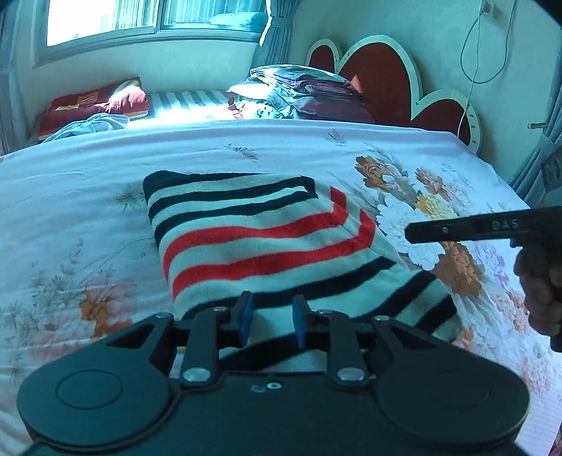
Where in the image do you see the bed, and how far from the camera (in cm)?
(70,196), 26.9 cm

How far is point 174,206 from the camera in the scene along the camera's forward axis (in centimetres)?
24.4

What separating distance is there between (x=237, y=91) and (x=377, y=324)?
1.434 m

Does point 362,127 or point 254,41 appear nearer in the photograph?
point 362,127

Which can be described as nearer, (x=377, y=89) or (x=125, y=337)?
(x=125, y=337)

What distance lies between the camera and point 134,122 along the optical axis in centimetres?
105.3

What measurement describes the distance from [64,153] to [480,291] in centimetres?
71.4

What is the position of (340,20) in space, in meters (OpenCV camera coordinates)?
(0.475, -1.591, 1.372)

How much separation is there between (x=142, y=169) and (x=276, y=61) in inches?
68.91

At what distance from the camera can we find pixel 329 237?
248mm

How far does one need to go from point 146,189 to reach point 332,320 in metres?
0.254

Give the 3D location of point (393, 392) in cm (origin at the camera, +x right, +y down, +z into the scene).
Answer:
(2.9, 3.7, 5.1)

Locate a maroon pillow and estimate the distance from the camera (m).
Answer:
(94, 105), 0.989 m

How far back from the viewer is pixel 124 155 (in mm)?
352

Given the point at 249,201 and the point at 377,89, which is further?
the point at 377,89

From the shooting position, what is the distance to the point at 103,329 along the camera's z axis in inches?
7.14

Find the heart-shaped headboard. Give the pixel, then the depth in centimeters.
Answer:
(382, 73), 119.7 centimeters

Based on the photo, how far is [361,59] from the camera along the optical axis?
4.227 feet

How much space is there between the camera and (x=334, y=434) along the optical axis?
1.63 inches

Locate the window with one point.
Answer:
(151, 17)

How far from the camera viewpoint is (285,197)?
11.05 inches
